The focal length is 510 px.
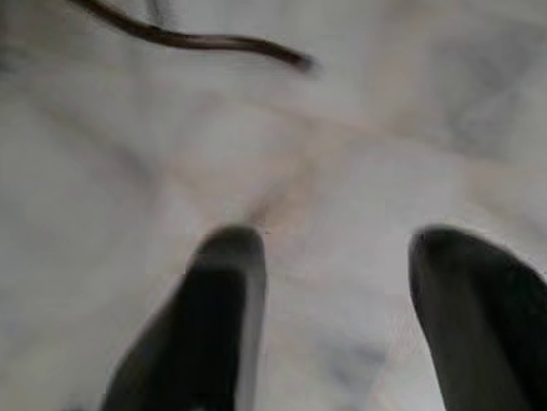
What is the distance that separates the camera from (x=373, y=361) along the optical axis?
2.159 ft

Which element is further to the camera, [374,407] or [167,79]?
[167,79]

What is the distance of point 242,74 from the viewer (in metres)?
0.81

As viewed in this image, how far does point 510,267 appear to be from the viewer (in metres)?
0.07

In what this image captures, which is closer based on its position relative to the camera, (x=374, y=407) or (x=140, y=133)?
(x=374, y=407)

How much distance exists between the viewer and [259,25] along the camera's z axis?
83.5 centimetres

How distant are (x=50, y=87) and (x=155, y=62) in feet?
0.59

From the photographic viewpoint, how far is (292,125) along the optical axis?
0.79 m

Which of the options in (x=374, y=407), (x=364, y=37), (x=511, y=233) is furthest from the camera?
(x=364, y=37)

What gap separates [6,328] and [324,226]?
0.50 metres

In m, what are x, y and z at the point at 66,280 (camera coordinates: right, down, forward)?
(-0.312, 0.114, 0.760)

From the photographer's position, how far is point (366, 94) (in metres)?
0.80

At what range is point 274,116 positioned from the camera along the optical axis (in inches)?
31.15

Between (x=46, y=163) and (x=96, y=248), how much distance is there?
0.17m

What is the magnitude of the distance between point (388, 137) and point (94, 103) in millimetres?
474

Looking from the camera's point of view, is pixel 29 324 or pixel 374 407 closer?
pixel 374 407

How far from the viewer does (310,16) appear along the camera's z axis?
32.83 inches

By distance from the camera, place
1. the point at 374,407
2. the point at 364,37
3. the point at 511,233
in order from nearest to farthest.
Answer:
the point at 374,407
the point at 511,233
the point at 364,37

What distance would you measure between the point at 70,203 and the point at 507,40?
0.74m

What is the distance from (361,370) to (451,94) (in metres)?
0.44

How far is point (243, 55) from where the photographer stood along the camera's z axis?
32.36 inches

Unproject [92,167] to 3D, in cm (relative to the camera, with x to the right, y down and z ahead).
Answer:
(-28.5, -6.0, 79.7)

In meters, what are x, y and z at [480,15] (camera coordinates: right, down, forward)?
(0.334, -0.307, 0.819)
